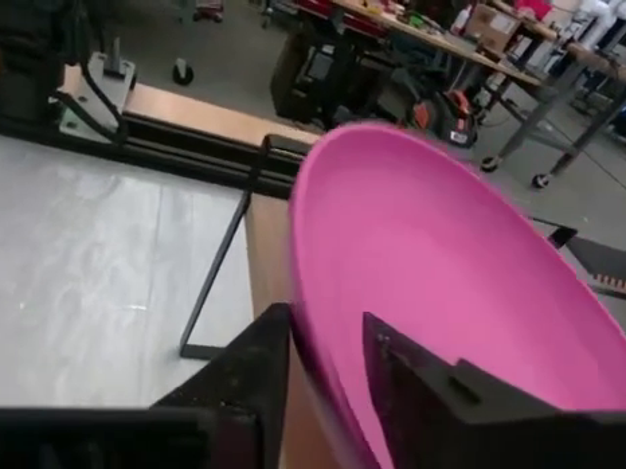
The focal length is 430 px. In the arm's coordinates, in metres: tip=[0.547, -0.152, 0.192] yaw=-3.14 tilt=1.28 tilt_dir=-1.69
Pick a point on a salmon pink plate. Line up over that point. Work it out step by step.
Salmon pink plate: pixel (417, 250)
Spot straight below the gripper: (318, 317)
Error right in the image ≈ 0.063 m
Error up in the image ≈ 0.076 m
Image right, in the arm's axes = (cos(yaw), sin(yaw)) = (cos(-3.14), sin(-3.14)) = (-1.000, -0.002)
Image up, in the arm's axes = (-sin(yaw), cos(yaw)) = (0.002, -1.000)
Move = error right × image right + error up × image up = 0.063 × (-1.000, -0.002) + 0.076 × (0.002, -1.000) = (-0.063, -0.076) m
Goal = tip + move = (0.547, -0.152) + (-0.063, -0.076) = (0.484, -0.228) m
Distance to move = √((-0.063)² + (-0.076)²) = 0.099 m
Lined up before moving (within 0.02 m)? 0.099 ≥ 0.02, so no
